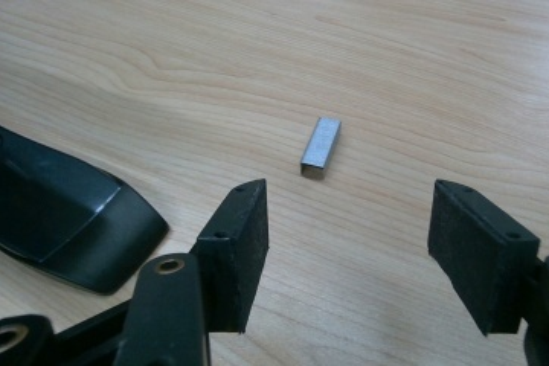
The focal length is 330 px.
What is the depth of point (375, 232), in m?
0.151
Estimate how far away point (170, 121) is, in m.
0.196
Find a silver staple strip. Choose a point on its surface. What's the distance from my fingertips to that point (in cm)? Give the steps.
Where the fingertips would meet: at (347, 208), depth ≈ 11.2 cm
Silver staple strip: at (316, 157), depth ≈ 16.7 cm
Ahead = object depth - fingertip depth = 16.7 - 11.2 = 5.5 cm
Right of the fingertips ≈ -1.1 cm
Down from the fingertips ≈ -2.1 cm
Total distance = √(ahead² + right² + down²) = √(5.5² + (-1.1)² + (-2.1)²) = 6.0 cm
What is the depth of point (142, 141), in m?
0.186
